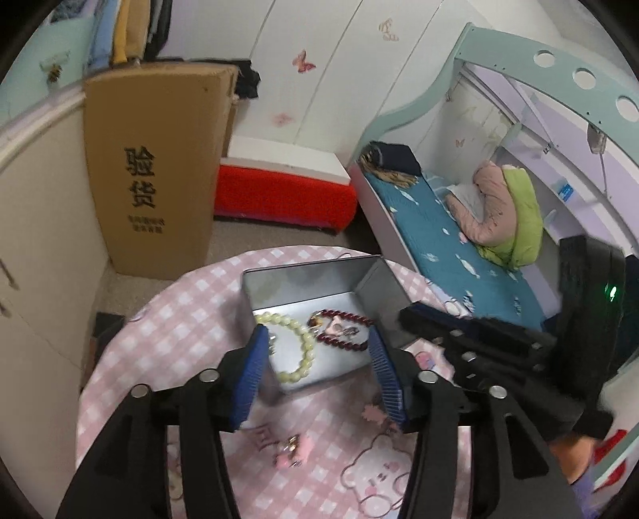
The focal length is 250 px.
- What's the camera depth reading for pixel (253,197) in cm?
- 116cm
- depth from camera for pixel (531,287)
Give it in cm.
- 133cm
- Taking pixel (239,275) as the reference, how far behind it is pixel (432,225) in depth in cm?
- 94cm
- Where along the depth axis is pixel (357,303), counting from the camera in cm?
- 29cm
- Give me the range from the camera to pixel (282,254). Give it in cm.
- 30cm
